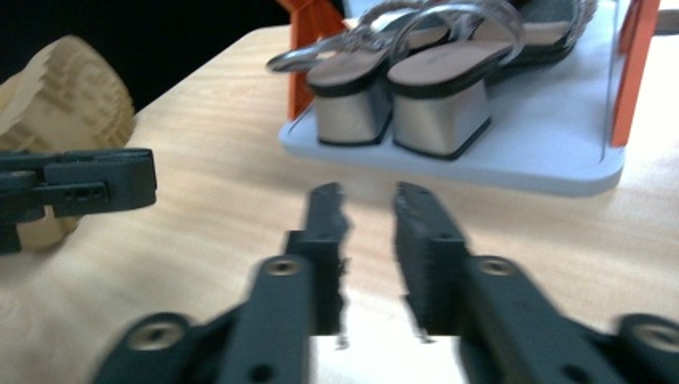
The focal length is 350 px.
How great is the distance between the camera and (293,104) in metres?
0.308

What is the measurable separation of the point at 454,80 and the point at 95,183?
185 mm

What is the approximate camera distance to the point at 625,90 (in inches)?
7.23

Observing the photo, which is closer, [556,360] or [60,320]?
[556,360]

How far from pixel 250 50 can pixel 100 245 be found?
361mm

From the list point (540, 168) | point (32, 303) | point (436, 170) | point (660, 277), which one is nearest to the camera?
point (660, 277)

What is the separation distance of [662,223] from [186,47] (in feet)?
2.624

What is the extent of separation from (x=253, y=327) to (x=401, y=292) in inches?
5.29

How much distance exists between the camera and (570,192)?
18.8 cm

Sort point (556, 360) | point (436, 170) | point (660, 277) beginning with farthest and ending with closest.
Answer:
point (436, 170) > point (660, 277) > point (556, 360)

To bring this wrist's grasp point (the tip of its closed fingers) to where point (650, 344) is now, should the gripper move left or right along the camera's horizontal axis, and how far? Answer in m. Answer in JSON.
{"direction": "right", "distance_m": 0.039}

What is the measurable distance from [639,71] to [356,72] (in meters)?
0.154

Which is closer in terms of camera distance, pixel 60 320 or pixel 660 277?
pixel 660 277

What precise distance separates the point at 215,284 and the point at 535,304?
0.641 ft

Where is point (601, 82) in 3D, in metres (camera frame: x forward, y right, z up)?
(0.236, 0.180, 0.075)

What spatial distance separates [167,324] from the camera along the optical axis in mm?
59

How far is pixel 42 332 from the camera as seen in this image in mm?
228

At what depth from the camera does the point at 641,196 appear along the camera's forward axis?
17.8 cm

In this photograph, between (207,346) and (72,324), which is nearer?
(207,346)

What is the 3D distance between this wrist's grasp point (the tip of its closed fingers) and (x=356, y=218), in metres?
0.110

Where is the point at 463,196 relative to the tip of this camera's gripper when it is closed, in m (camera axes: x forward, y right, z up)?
(0.099, 0.067, 0.004)

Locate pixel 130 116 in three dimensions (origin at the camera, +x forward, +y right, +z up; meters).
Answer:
(0.443, -0.266, 0.096)

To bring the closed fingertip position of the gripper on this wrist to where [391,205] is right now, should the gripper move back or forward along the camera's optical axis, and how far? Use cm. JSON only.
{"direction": "forward", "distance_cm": 10.9}

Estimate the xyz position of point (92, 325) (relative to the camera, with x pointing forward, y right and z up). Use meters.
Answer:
(0.220, -0.157, -0.086)

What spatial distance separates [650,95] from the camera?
22.6 centimetres

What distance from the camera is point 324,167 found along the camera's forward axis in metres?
0.269

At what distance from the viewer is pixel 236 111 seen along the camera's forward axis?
0.385 metres
